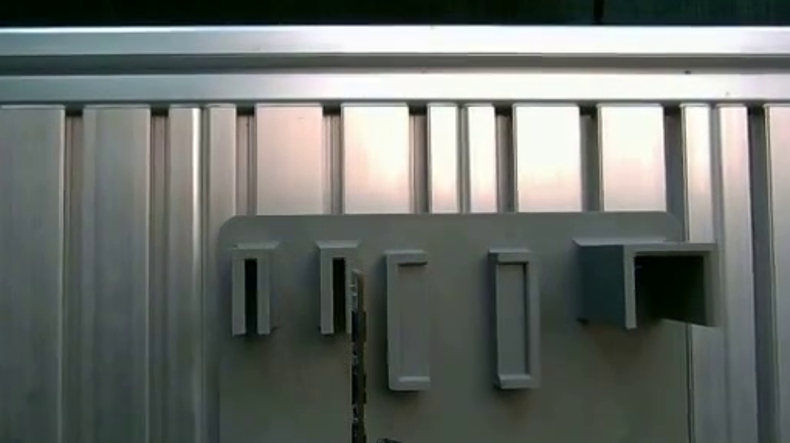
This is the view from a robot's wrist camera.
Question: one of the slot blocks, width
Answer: 0.7 inches

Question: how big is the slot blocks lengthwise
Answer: 2.3 inches

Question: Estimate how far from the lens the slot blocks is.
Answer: 10.3 inches

